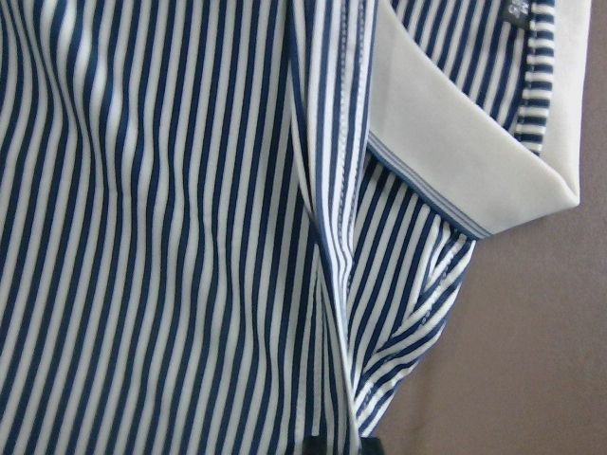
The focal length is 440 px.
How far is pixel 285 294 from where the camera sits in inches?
6.49

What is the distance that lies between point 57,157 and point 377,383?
0.148 meters

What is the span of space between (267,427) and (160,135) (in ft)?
0.381

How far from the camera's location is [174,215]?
161 millimetres

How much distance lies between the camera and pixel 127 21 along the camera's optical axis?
15.7 centimetres

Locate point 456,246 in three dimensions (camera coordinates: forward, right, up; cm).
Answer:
(17.7, 6.1, -0.8)

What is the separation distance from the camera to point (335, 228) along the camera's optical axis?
0.157 meters

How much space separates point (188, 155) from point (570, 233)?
0.159 meters

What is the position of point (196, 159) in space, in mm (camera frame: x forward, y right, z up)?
(163, -40, 25)

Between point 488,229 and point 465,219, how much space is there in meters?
0.011

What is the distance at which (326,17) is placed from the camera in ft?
0.494

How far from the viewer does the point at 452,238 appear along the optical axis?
176 millimetres

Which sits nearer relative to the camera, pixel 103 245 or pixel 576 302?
pixel 103 245

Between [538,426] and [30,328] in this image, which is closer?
[30,328]

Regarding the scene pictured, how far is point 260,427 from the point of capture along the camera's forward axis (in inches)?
6.47

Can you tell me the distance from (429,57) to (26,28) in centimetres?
15.0

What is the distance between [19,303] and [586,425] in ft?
0.764

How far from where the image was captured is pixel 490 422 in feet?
0.594

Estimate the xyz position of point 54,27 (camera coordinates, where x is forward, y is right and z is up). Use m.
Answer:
(0.151, -0.086, 0.068)

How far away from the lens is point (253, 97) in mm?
163
